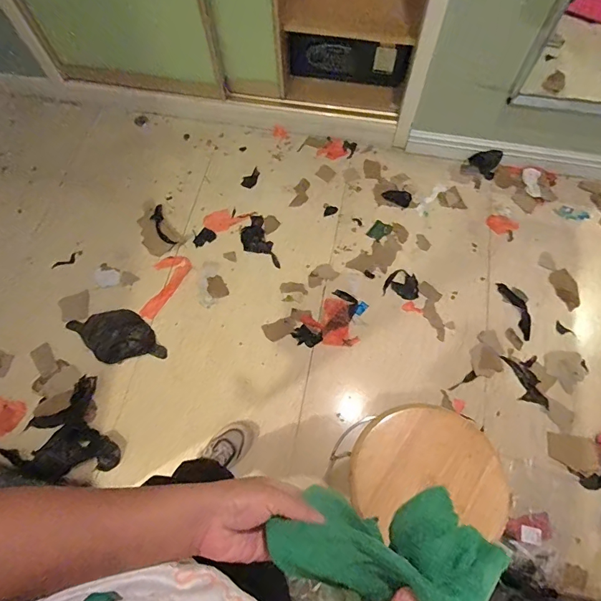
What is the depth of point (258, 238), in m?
1.405
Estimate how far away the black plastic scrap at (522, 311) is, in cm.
130.7
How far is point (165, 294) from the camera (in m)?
1.338
